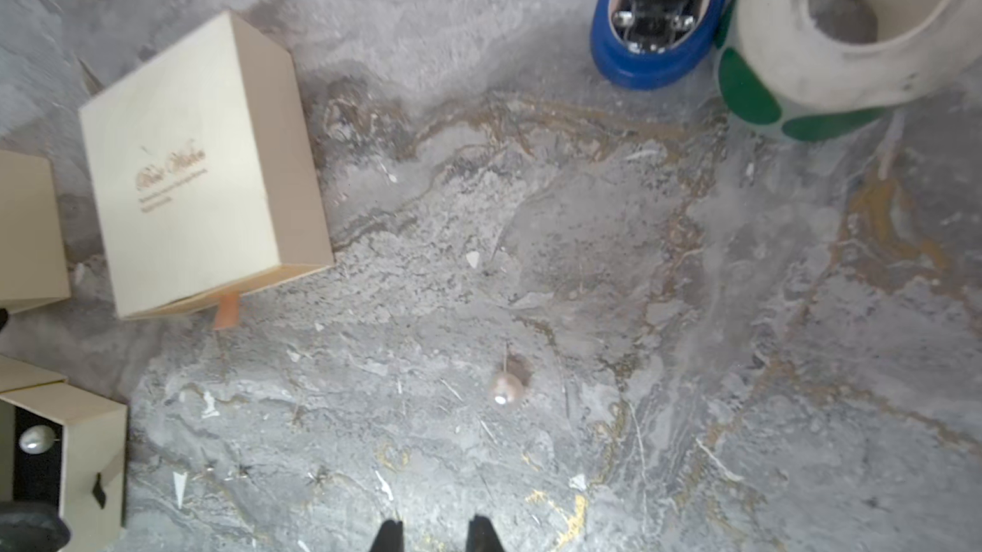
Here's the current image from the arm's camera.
* **object width the large closed beige box @ (x=203, y=167):** 0.102m
* **measured depth of the blue stapler:** 0.137m
* **the blue stapler @ (x=646, y=49) / the large closed beige box @ (x=203, y=167) distance:** 0.166m
* **the small beige drawer-style jewelry box @ (x=92, y=447) vs the large closed beige box @ (x=203, y=167) farther:** the small beige drawer-style jewelry box
